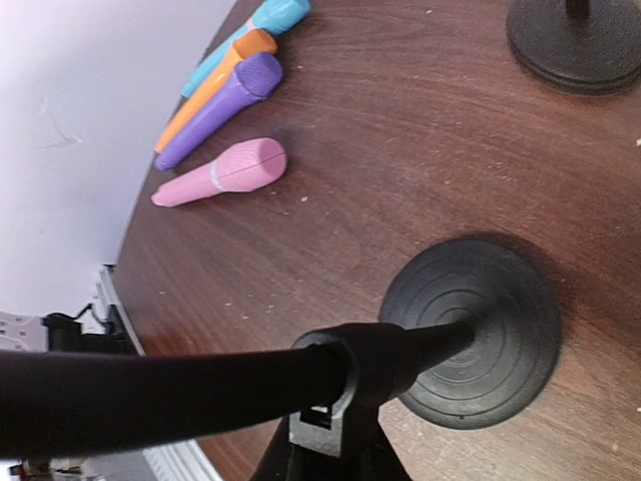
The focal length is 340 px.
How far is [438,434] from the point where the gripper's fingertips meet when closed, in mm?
129

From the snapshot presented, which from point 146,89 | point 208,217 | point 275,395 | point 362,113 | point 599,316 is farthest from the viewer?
point 146,89

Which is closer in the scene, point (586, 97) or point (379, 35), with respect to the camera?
point (586, 97)

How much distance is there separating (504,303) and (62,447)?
184 millimetres

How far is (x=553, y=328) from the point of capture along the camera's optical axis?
14.5 cm

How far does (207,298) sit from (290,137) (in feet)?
0.60

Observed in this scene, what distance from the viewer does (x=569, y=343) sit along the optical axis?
0.481 feet

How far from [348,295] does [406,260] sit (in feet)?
0.16

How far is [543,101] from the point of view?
0.582 ft

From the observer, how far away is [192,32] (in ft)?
1.62

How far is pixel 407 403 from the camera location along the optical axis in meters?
0.18

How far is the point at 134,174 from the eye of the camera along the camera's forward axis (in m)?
0.55

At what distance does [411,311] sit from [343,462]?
0.458 ft

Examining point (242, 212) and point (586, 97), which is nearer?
point (586, 97)

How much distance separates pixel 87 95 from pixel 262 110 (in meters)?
0.35

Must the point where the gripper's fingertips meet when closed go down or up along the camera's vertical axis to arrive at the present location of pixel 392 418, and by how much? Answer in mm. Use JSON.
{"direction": "down", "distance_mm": 64}

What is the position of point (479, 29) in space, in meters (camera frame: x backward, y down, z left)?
(-0.211, -0.162, -0.120)

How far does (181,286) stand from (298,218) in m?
0.19

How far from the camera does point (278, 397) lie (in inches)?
2.42

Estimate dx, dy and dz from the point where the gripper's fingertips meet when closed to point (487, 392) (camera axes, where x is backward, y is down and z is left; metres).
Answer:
(-0.063, 0.028, -0.085)

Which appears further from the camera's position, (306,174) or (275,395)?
(306,174)

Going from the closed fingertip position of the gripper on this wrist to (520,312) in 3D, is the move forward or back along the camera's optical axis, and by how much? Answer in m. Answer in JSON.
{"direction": "forward", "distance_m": 0.062}

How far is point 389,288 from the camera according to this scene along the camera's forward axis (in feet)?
0.68

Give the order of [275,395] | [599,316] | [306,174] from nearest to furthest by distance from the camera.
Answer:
[275,395] < [599,316] < [306,174]

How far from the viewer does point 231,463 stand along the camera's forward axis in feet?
0.90

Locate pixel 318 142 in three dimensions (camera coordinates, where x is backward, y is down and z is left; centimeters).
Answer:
(-28.5, -8.2, 0.5)

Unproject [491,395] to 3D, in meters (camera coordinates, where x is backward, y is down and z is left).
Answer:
(-0.154, 0.084, -0.089)
